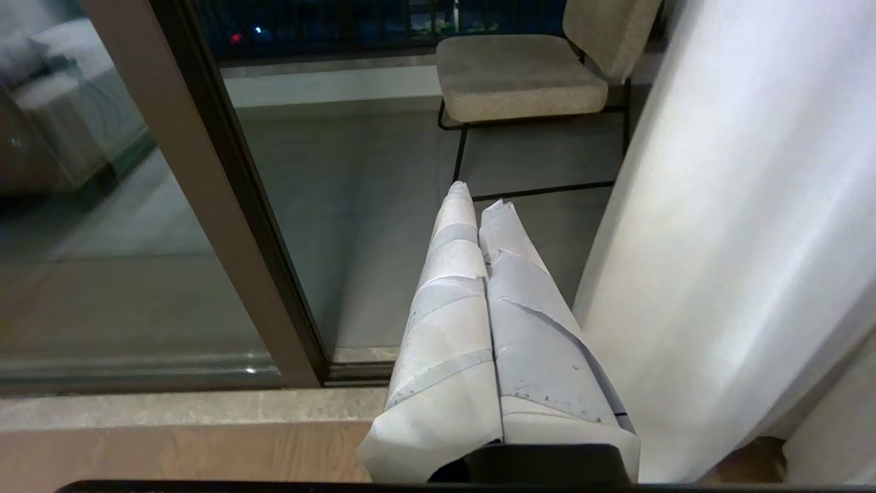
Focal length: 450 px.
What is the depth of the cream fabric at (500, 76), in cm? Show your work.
Actual span ~ 52.0 cm
Edge pixels: (439, 81), (587, 70)
Apparent span = sqrt((587 - 439)**2 + (81 - 70)**2) = 148 px
Distance from the camera = focal length * actual span / apparent span = 450 * 52.0 / 148 = 158.1 cm
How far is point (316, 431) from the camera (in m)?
1.03
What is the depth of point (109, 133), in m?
1.65
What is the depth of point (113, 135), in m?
1.66
